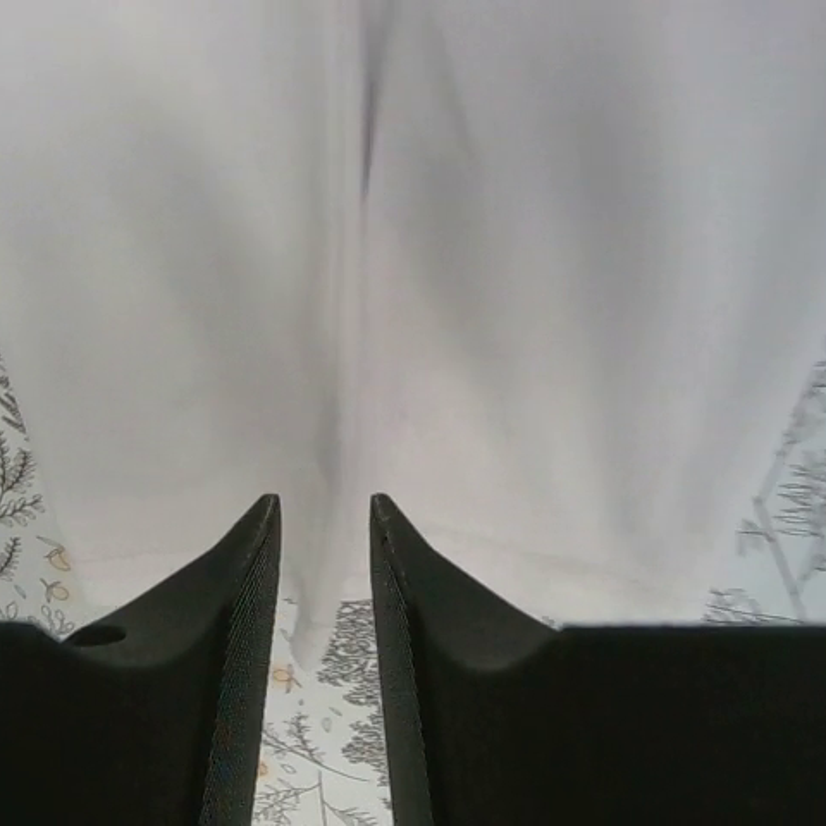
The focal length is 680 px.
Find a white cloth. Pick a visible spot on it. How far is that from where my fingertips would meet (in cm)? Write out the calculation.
Where the fingertips would meet: at (323, 507), depth ≈ 14.9 cm
White cloth: at (548, 339), depth ≈ 17.3 cm
Forward = object depth - fingertip depth = 17.3 - 14.9 = 2.4 cm
Right of the fingertips ≈ 5.8 cm
Down from the fingertips ≈ -4.0 cm
Straight-line distance = sqrt(forward^2 + right^2 + down^2) = sqrt(2.4^2 + 5.8^2 + (-4.0)^2) = 7.4 cm
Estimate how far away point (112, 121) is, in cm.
15.7
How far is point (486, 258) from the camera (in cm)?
16.4
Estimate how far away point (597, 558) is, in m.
0.209
